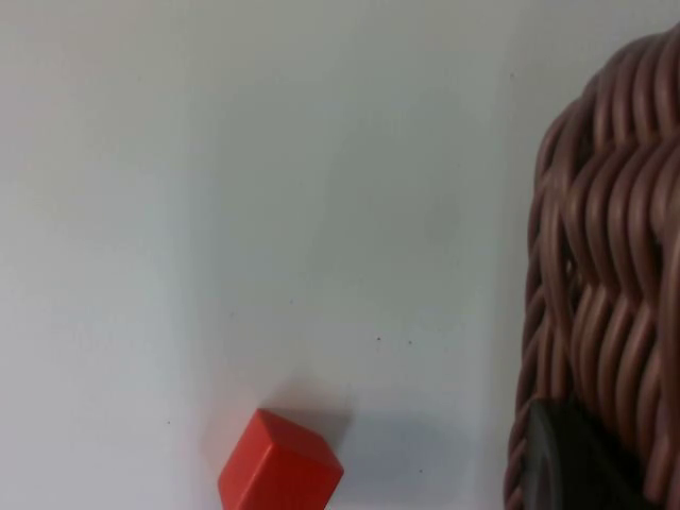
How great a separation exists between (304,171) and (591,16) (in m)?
0.124

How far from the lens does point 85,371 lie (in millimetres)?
208

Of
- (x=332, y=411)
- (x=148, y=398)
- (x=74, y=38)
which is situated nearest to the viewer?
(x=74, y=38)

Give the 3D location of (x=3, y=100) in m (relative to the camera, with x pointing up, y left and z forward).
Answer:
(0.047, 0.097, 0.187)

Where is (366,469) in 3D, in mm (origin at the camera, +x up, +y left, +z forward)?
(-77, -8, 247)

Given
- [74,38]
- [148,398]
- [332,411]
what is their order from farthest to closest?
1. [332,411]
2. [148,398]
3. [74,38]

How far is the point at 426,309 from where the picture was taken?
0.800 ft

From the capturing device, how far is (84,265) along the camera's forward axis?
202mm

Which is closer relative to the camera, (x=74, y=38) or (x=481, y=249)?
(x=74, y=38)

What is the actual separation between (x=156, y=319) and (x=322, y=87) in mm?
93

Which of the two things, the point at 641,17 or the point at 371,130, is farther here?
the point at 641,17

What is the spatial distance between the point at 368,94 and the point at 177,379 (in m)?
0.115

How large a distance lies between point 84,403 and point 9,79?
100mm

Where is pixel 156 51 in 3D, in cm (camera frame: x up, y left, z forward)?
(6.5, 5.6, 19.8)

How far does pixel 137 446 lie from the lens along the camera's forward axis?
0.714 ft

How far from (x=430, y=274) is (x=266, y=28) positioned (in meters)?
0.103

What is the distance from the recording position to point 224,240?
21.4 cm

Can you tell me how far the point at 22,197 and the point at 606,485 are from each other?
0.560ft

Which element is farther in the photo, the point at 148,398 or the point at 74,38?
the point at 148,398

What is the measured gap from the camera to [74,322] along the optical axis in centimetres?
20.4

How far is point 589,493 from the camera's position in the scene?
0.111m

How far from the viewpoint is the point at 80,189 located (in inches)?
7.78

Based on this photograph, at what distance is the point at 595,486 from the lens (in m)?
0.113
